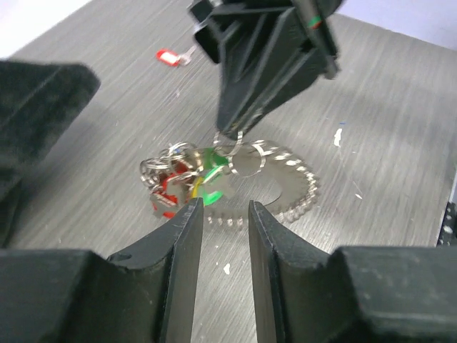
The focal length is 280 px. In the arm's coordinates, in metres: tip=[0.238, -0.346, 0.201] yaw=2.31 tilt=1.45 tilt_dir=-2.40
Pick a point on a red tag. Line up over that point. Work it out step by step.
Red tag: at (164, 55)
Where the gripper would land: (232, 278)
Error right in the image ≈ -0.114 m
Error up in the image ≈ 0.357 m
Image right, in the arm's axes = (cos(yaw), sin(yaw)) = (cos(2.31), sin(2.31)) = (-0.674, 0.739)
Image up, in the arm's axes = (-sin(yaw), cos(yaw)) = (-0.739, -0.674)
Move = error right · image right + error up · image up = -0.114 · (-0.674, 0.739) + 0.357 · (-0.739, -0.674) = (-0.187, -0.325) m
Goal = tip + move = (0.238, -0.346) + (-0.187, -0.325) = (0.051, -0.671) m
Distance to move = √((-0.187)² + (-0.325)²) = 0.375 m
Lined up already (within 0.02 m)? 0.375 ≥ 0.02, so no
